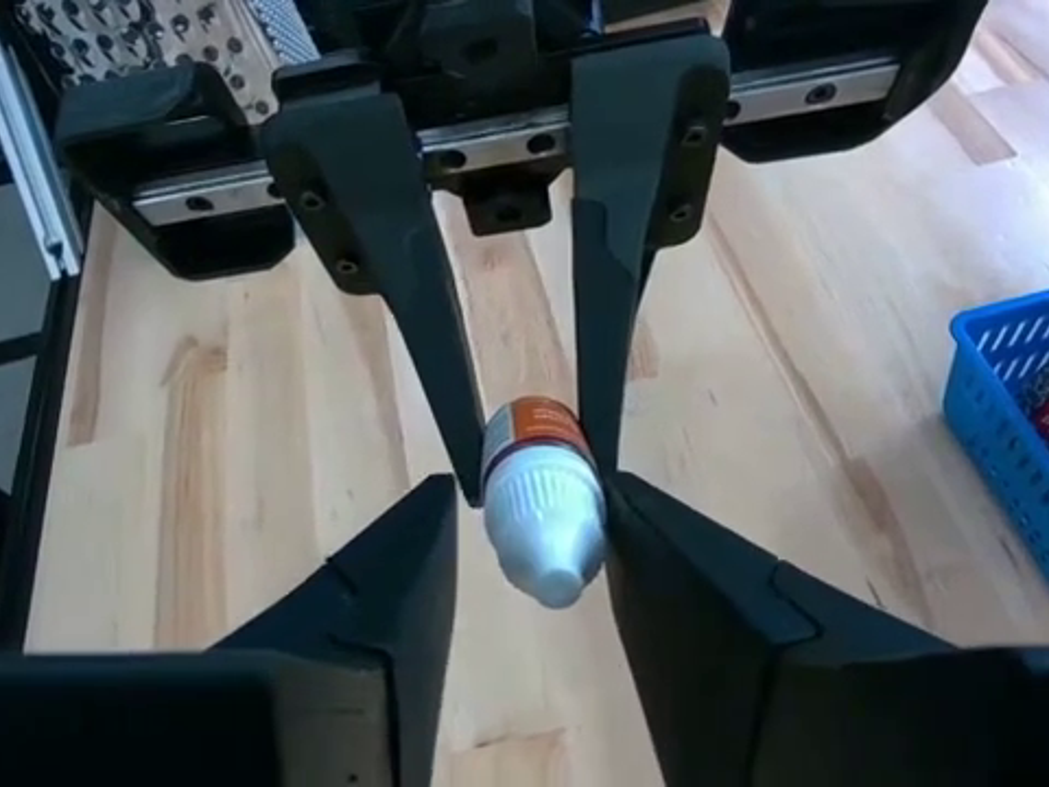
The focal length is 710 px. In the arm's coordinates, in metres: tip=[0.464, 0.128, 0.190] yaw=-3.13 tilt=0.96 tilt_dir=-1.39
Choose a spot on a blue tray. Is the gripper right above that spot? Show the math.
Blue tray: at (1012, 331)
Going straight down, the gripper lands at: (546, 511)
Offset right in the picture: about 0.167 m
Offset up in the picture: about 0.126 m
Picture right, in the arm's axes = (cos(yaw), sin(yaw)) = (cos(-3.13), sin(-3.13)) = (-1.000, -0.012)
Picture up, in the arm's axes = (-sin(yaw), cos(yaw)) = (0.012, -1.000)
Move = offset right * picture right + offset up * picture up = 0.167 * (-1.000, -0.012) + 0.126 * (0.012, -1.000) = (-0.165, -0.128) m
New position = tip + move = (0.464, 0.128) + (-0.165, -0.128) = (0.299, 0.000) m
Length of the move = sqrt((-0.165)^2 + (-0.128)^2) = 0.209 m
Lined up (within 0.02 m)? 0.209 >= 0.02, so no
